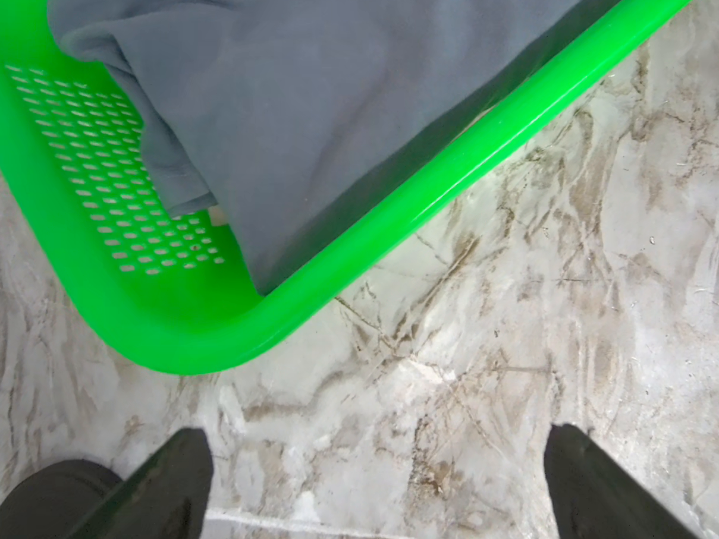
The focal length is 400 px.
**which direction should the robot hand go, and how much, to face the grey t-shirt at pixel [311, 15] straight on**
3.6 centimeters left; 8.2 centimeters up

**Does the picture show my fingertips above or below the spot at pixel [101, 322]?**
below

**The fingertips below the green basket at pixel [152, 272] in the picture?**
yes

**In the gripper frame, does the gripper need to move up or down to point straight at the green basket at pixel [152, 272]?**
down

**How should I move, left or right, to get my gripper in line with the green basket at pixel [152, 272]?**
left

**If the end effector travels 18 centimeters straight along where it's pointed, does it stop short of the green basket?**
no

